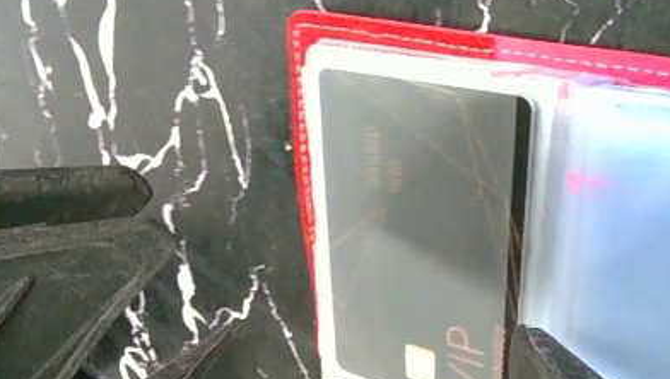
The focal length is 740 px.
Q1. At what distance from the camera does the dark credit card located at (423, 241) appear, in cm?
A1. The camera is 17.4 centimeters from the dark credit card located at (423, 241).

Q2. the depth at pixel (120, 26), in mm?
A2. Close to 246 millimeters.

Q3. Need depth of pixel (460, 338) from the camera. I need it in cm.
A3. 17.6 centimeters from the camera.

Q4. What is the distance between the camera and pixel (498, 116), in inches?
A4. 5.9 inches, roughly.

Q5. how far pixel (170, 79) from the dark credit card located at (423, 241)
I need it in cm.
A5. Somewhere around 10.5 centimeters.

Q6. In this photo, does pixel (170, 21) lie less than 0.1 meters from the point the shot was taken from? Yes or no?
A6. No.

